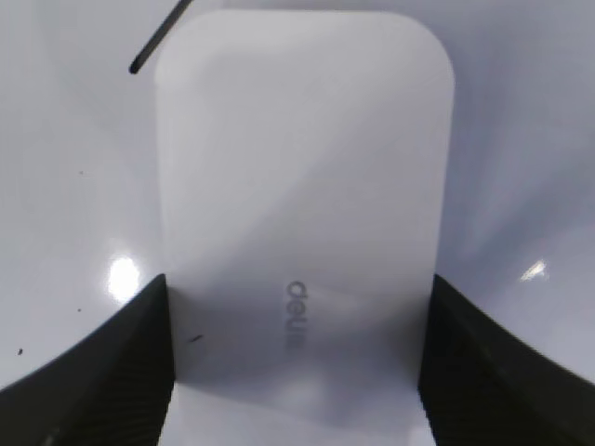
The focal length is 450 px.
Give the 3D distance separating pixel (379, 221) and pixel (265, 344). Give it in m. 0.040 meters
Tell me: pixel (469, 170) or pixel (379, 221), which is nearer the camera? pixel (379, 221)
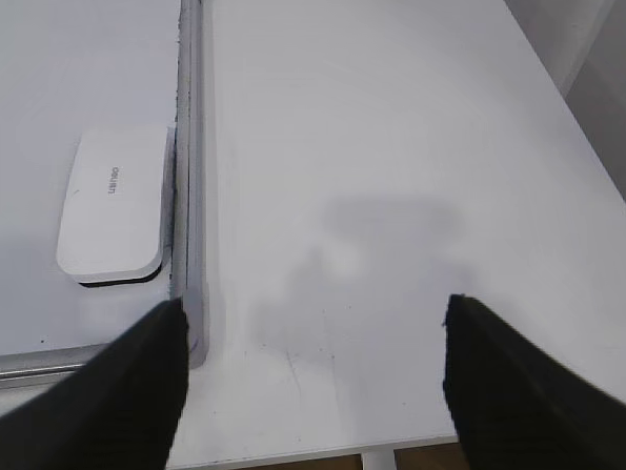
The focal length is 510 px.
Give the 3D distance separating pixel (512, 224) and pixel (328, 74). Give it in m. 0.216 meters
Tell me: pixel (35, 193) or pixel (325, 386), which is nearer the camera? pixel (325, 386)
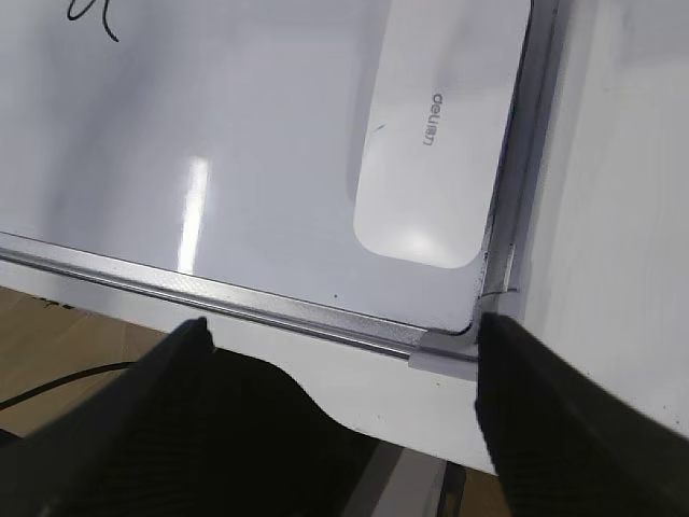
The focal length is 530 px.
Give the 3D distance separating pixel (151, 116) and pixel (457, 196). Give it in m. 0.191 meters
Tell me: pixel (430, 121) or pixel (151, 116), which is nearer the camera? pixel (430, 121)
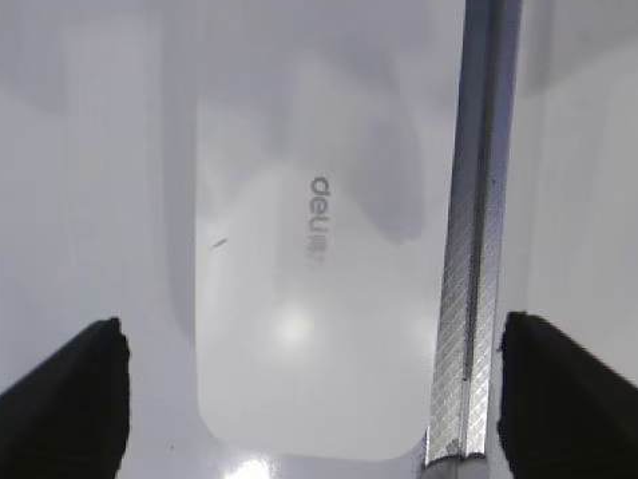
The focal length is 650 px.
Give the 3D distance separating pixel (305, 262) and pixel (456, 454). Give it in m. 0.084 meters
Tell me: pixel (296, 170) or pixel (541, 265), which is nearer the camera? pixel (296, 170)
